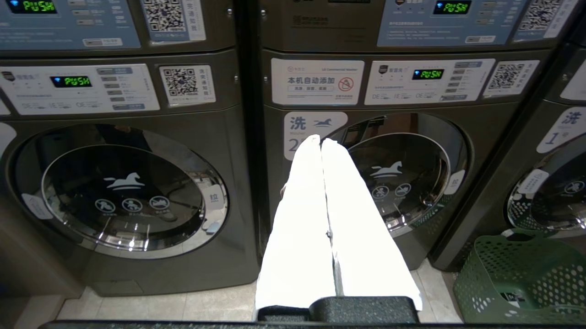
How far is the point at <109, 55> from me, looking through this camera? Round it. Spell it out. fifty-seven centimetres
Please determine how far apart the point at <425, 51> and the point at <429, 70> are. Round it. Spell it out. five centimetres
If I drew a straight line from the point at <507, 72> to the point at <200, 300>, how long would it be? Round it. Spell it out. one hundred thirty centimetres
Find the distance between the point at <499, 152> and the camera. Round it. Spell it out. ninety-one centimetres
please estimate depth for the point at <507, 72>
Round it. Spell it out. sixty-nine centimetres
Determine whether the point at <200, 300> is positioned farther from the camera than the point at <429, 70>. (Y/N) Y
